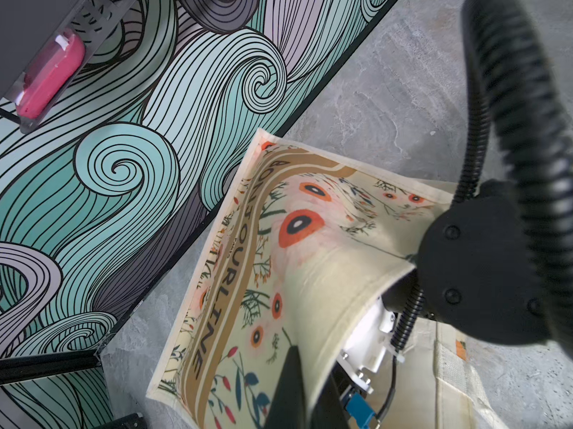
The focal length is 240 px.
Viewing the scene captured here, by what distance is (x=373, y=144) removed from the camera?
0.434m

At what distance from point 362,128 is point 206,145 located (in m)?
0.309

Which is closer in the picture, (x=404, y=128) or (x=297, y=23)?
(x=404, y=128)

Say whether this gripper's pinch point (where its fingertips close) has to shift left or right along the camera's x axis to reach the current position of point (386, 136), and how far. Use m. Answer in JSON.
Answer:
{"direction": "right", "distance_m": 0.177}

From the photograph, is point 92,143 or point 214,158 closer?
point 92,143

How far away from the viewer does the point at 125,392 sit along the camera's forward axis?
1.716ft

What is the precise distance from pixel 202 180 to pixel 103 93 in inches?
8.33

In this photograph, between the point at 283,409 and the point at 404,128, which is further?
the point at 404,128

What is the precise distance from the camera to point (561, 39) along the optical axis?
34.8 cm

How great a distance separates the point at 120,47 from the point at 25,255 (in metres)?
0.346

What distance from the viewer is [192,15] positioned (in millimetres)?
369

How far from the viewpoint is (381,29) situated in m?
0.504

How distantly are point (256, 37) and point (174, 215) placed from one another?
1.209 feet

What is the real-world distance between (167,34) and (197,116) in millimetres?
119

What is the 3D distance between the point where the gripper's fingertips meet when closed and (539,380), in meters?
0.353

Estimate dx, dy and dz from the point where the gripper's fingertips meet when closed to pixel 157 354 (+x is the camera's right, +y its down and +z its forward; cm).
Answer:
(-27.2, 22.0, 42.1)

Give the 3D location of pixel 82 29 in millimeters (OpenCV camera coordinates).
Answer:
(-163, -139, 208)

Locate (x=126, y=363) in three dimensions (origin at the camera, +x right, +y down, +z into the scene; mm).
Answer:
(-345, 304, 545)

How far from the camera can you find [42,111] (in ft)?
0.722

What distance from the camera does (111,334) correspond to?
606mm

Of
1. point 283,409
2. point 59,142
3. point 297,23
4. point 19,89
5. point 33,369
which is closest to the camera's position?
point 283,409

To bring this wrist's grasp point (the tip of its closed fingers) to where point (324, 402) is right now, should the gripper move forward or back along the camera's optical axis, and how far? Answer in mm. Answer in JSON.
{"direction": "back", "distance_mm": 30}

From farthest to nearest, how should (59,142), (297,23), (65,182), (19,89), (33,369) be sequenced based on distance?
1. (33,369)
2. (297,23)
3. (65,182)
4. (59,142)
5. (19,89)

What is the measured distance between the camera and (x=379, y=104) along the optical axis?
45.3 centimetres

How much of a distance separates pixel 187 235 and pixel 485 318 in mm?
591

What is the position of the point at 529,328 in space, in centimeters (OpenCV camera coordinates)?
(9.3, 4.1, 8.5)

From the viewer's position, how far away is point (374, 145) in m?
0.433
